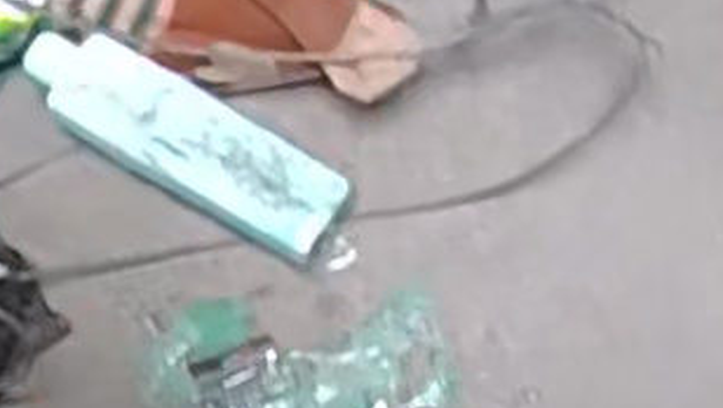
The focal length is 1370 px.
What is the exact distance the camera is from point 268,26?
2.781 feet

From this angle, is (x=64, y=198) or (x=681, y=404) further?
(x=64, y=198)

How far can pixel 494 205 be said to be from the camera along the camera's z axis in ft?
2.71

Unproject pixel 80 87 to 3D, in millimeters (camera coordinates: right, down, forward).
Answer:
(-165, -68, 822)

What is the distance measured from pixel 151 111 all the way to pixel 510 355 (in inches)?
10.01

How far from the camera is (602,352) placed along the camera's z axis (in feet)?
2.58

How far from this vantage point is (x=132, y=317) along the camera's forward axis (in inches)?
32.31

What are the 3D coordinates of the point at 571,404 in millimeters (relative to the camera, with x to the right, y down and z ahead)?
(120, 115, 778)

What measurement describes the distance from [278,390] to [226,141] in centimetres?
14.7

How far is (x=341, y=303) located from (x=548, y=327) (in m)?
0.12

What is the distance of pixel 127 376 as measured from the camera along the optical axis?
81.0cm

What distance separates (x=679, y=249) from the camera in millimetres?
802

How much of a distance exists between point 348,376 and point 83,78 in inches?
9.31

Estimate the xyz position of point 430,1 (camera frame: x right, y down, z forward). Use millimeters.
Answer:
(45, -130, 884)

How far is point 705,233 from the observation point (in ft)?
2.64

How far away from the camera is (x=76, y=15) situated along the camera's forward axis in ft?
2.76

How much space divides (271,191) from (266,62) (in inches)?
3.25

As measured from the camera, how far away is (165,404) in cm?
80.1

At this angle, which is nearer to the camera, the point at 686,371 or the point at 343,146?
the point at 686,371

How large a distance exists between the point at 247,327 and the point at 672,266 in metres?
0.25
